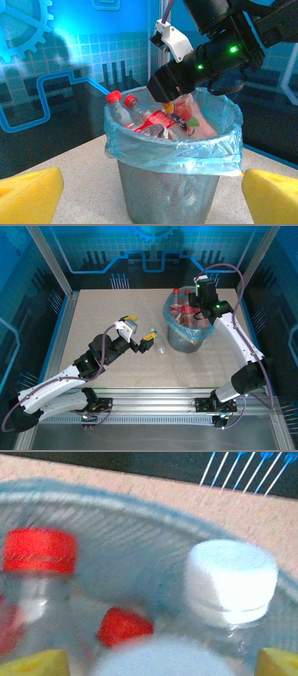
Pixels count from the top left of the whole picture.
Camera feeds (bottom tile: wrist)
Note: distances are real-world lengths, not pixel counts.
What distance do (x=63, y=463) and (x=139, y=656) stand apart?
0.439m

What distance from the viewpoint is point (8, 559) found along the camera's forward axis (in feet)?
0.444

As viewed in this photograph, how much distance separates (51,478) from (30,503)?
379mm

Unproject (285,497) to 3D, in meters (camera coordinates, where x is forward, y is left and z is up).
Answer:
(0.549, -0.227, 0.110)

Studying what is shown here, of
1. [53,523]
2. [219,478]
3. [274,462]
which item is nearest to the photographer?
[53,523]

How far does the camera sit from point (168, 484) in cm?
52.3

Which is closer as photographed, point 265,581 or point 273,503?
point 265,581

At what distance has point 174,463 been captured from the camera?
19.53 inches

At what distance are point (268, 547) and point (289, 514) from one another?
0.084 metres

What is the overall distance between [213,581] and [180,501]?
15.95 inches

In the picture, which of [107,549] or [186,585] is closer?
[186,585]

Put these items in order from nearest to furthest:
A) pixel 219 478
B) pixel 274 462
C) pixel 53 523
pixel 53 523
pixel 274 462
pixel 219 478

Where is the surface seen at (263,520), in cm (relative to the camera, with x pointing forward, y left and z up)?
(52.0, -17.8, 6.8)

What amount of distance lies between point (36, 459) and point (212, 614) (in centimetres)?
46.1

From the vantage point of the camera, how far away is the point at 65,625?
140 mm

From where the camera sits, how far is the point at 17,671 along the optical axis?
0.079 metres

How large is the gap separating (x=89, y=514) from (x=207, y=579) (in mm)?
59

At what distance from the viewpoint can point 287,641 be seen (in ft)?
0.482

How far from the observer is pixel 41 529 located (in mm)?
135

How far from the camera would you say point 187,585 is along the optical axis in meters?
0.130

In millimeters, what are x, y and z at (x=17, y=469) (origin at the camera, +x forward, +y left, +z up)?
(489, 193, 138)

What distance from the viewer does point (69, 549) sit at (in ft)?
0.451
